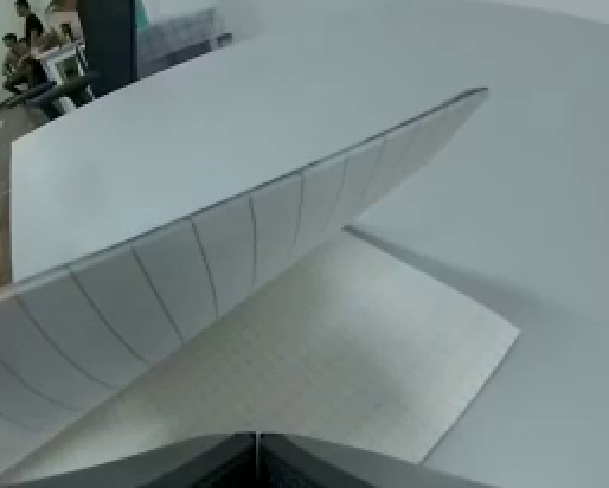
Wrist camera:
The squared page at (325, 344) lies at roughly 0.13 m from the camera.
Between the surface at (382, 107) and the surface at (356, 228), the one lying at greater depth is the surface at (382, 107).
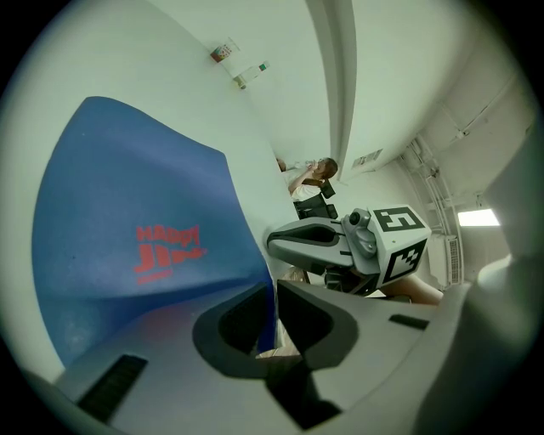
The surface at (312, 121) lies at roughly 1.03 m from the camera.
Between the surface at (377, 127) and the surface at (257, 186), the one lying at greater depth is the surface at (377, 127).
